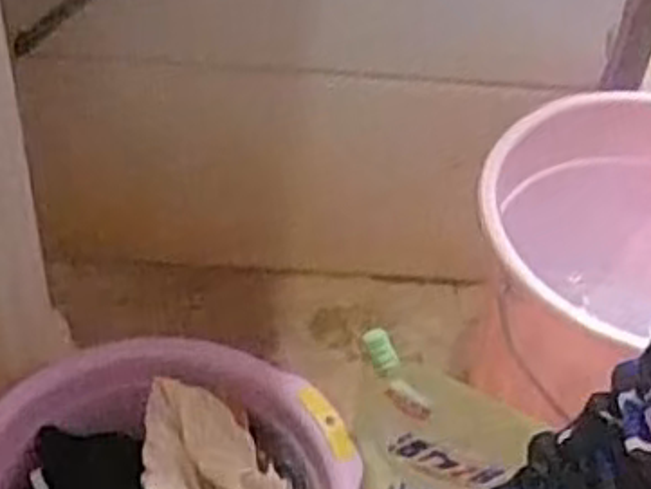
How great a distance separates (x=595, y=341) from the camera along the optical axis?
36.70 inches

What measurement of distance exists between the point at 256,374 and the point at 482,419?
0.759ft

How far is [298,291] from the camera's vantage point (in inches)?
49.19

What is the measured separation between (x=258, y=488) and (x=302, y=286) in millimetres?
353

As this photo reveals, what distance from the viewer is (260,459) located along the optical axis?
955 millimetres

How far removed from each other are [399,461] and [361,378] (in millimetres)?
229

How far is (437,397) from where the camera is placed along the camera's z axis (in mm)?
877

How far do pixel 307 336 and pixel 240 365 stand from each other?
0.210m

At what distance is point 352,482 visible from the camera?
94.5 cm

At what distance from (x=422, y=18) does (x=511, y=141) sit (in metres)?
0.135

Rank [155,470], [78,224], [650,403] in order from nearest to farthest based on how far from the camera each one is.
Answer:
[650,403] < [155,470] < [78,224]

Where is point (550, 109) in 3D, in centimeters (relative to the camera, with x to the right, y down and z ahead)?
(20.3, -12.1, 103.8)

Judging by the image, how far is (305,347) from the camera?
1.207 metres

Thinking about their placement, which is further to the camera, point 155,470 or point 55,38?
point 55,38

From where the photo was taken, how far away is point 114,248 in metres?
1.201

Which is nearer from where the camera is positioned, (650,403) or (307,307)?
(650,403)

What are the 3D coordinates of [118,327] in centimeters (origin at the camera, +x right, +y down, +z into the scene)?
(-23.5, 9.4, 124.7)

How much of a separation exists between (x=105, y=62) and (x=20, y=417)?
339 mm

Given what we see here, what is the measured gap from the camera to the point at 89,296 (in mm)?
1228

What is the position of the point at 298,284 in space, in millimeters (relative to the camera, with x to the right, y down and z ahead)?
(-31, 45, 1249)

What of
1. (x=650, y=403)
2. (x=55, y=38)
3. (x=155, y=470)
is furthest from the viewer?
(x=55, y=38)

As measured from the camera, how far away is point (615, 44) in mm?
1099
